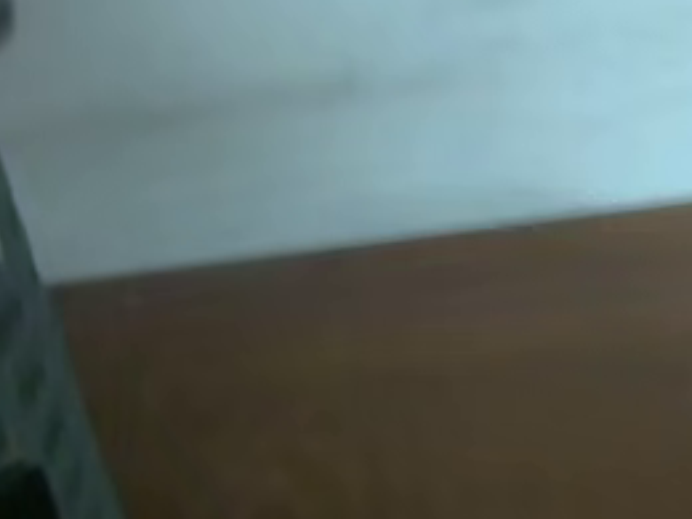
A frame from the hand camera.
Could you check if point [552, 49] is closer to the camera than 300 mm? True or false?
False.

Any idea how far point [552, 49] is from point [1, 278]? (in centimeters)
39.1 cm.

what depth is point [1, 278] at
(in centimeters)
29.6 cm.

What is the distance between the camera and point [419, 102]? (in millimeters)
602 mm.

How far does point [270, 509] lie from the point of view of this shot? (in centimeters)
46.2 cm.

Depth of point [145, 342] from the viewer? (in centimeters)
62.7 cm.

